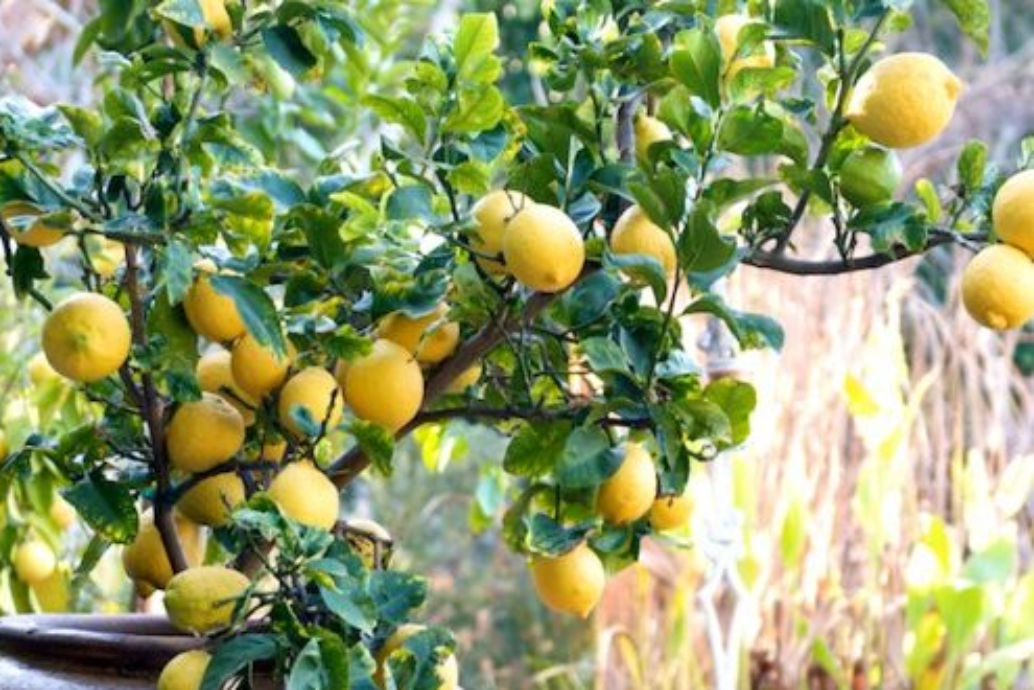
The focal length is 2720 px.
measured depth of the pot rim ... 2.1 metres.
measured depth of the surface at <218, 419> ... 2.1 metres.
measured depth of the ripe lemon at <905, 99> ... 1.9 metres.
